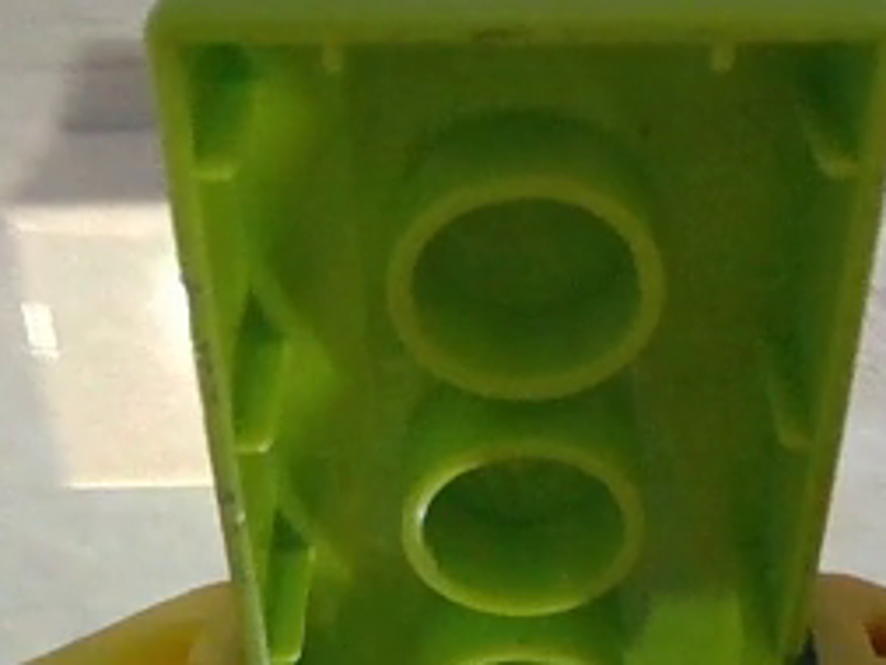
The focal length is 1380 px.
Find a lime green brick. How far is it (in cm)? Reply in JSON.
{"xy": [530, 194], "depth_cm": 6.9}
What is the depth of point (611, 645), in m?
0.087
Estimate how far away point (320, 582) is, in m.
0.088
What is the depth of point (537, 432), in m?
0.077
